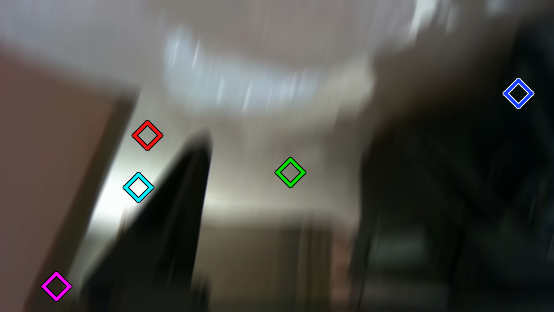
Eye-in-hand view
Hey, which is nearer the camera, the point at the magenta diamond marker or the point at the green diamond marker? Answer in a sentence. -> It's the point at the magenta diamond marker.
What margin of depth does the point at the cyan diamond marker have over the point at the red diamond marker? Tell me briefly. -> Close to 22.6 centimeters.
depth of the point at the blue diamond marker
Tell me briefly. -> Roughly 24.7 centimeters.
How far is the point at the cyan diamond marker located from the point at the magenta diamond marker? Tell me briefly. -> Approximately 48.7 centimeters.
